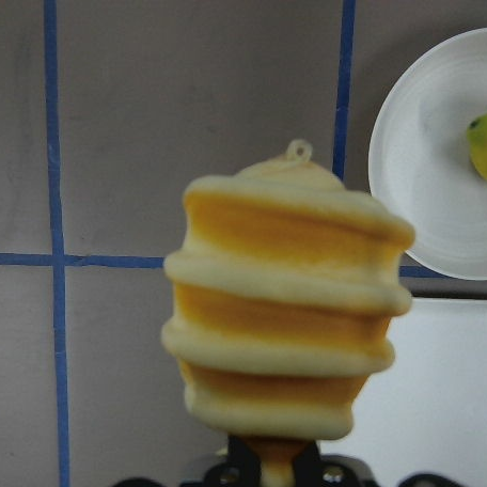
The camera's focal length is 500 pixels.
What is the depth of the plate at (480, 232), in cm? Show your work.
Physical size ≈ 19.8 cm
Edges: (468, 31), (468, 279)
Apparent size = 279 − 31 = 248 px
Distance from the camera = focal length × physical size / apparent size = 500 × 19.8 / 248 = 39.9 cm
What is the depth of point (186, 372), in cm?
13.2
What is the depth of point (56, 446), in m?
0.466
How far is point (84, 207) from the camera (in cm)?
42.4
